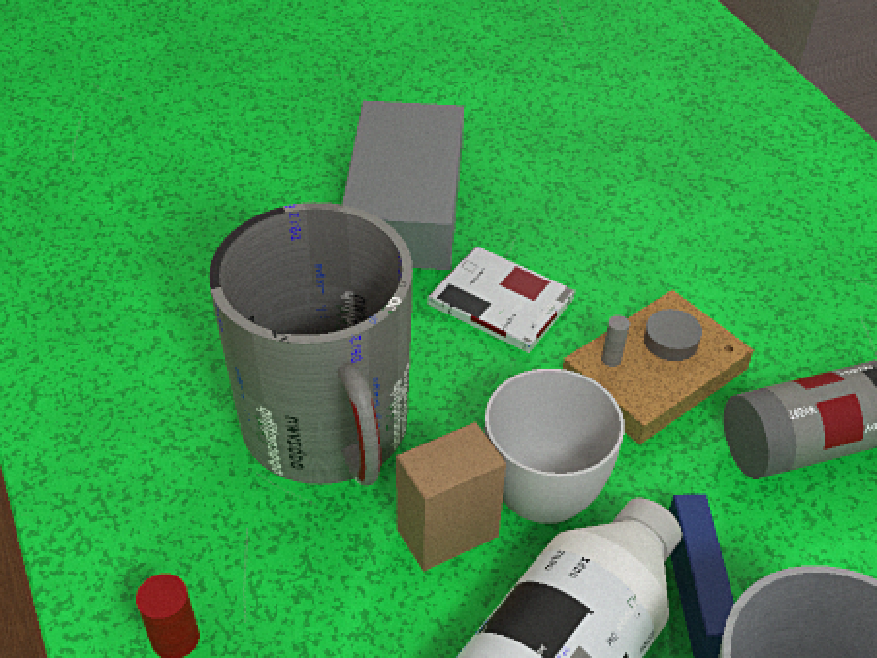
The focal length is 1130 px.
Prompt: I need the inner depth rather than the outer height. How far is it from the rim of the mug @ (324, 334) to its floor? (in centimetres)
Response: 11

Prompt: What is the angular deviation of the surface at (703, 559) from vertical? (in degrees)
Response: 90

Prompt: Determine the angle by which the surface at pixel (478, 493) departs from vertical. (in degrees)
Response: 0

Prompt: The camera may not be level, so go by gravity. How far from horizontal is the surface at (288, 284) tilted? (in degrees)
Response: 89

